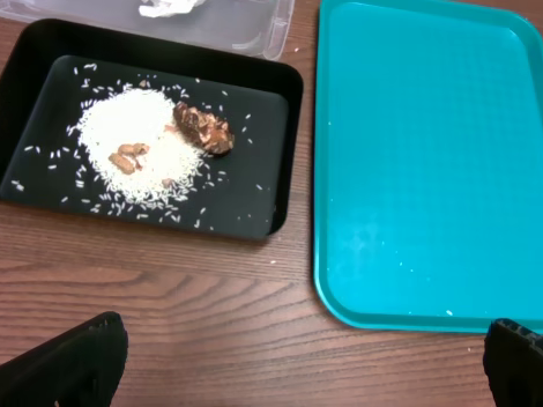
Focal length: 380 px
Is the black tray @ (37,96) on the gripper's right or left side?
left

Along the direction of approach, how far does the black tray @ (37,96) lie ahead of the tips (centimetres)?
roughly 30.1 centimetres

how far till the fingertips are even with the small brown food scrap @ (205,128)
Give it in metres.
roughly 0.286 metres

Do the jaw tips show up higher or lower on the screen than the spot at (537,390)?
higher

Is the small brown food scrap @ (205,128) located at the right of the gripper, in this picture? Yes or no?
no

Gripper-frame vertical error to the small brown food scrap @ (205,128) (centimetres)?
2.6 centimetres down

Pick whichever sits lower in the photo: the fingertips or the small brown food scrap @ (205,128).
the fingertips

